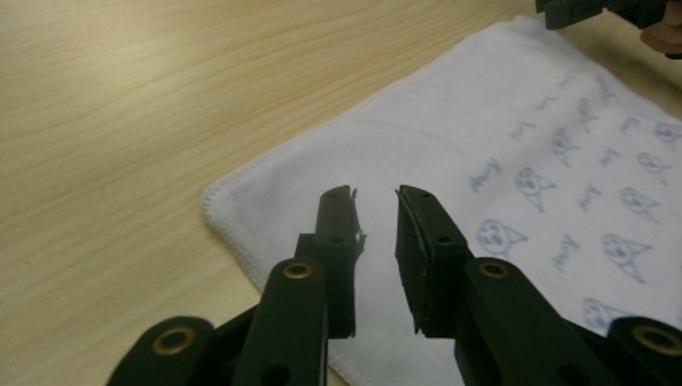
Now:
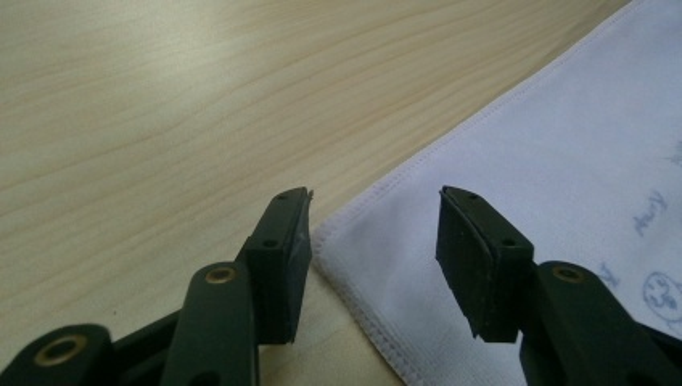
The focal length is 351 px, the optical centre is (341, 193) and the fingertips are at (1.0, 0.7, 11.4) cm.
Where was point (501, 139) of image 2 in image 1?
[378, 122]
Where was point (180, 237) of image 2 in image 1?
[91, 202]
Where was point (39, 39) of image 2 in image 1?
out of view
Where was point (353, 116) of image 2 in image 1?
[251, 105]
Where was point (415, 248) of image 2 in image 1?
[294, 207]
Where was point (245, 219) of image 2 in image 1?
[150, 187]
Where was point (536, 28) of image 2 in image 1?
[421, 34]
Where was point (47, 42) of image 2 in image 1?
out of view
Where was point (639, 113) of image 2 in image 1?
[496, 100]
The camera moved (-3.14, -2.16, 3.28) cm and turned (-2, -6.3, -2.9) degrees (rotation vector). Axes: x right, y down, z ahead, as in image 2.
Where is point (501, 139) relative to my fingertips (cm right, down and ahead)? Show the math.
Same point in image 1: (378, 122)
Lens distortion: small
Corrected for the turn = (378, 122) rotated by (2, 6.3, 2.9) degrees = (422, 111)
Shift in x = 422 - 501 = -79 px
Pixels from centre = 422 - 341 = 81 px
Depth = (focal length * move right - pixels from centre * move ahead) / shift = (351 * (-3.14) - 81 * 3.28) / (-79) = (-1102.14 - 265.68) / (-79) = -1367.82 / (-79) = 17.3 cm
Right of the camera = (x - centre x) * depth / focal length = (501 - 341) * 17.3 / 351 = 7.9 cm
Down from the camera = (y - centre y) * depth / focal length = (139 - 193) * 17.3 / 351 = -2.7 cm
Offset = (right, down, depth) - fingertips = (7.9, -2.7, 17.3) - (1.0, 0.7, 11.4) = (6.9, -3.4, 5.9) cm
Between the fingers? no
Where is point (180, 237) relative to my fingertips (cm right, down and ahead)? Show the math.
Same point in image 1: (91, 202)
Lens distortion: small
Corrected for the turn = (91, 202) rotated by (2, 6.3, 2.9) degrees = (145, 179)
Shift in y = 179 - 237 = -58 px
Pixels from centre = 179 - 193 = -14 px
Depth = (focal length * move down - pixels from centre * move ahead) / shift = (351 * (-2.16) - (-14) * 3.28) / (-58) = (-758.16 - (-45.92)) / (-58) = -712.24 / (-58) = 12.3 cm
Right of the camera = (x - centre x) * depth / focal length = (180 - 341) * 12.3 / 351 = -5.6 cm
Down from the camera = (y - centre y) * depth / focal length = (237 - 193) * 12.3 / 351 = 1.5 cm
Offset = (right, down, depth) - fingertips = (-5.6, 1.5, 12.3) - (1.0, 0.7, 11.4) = (-6.6, 0.8, 0.9) cm
Between the fingers? no
